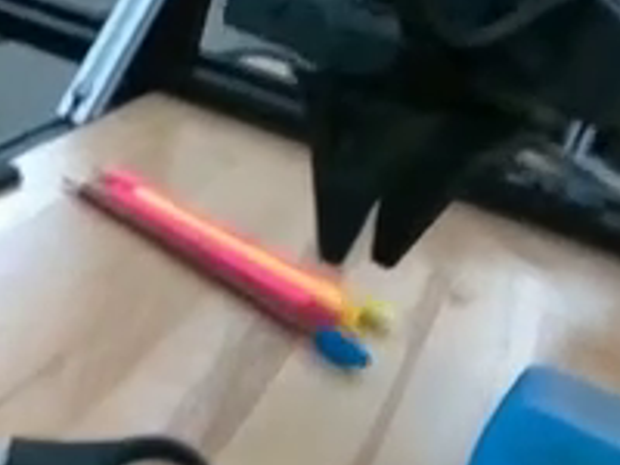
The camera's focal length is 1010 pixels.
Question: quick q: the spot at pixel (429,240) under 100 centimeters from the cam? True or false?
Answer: true

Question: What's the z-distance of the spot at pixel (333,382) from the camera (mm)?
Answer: approximately 405 millimeters

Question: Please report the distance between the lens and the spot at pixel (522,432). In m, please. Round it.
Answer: approximately 0.34 meters

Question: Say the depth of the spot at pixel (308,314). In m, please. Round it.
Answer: approximately 0.43 meters

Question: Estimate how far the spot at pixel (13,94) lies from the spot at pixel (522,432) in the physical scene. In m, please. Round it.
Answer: approximately 2.52 meters

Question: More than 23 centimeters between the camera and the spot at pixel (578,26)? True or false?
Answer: true

